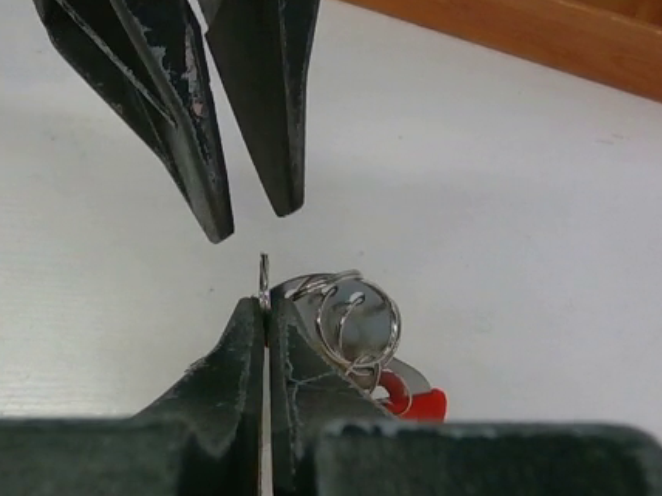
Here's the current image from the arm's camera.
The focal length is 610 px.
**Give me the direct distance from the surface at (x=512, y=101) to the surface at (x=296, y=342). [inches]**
13.9

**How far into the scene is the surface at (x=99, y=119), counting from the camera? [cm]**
33.3

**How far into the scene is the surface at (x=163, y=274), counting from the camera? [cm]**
28.6

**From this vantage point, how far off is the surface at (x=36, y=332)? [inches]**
10.1

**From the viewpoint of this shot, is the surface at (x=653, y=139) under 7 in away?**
No.

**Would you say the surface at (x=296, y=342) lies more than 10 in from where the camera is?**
No.

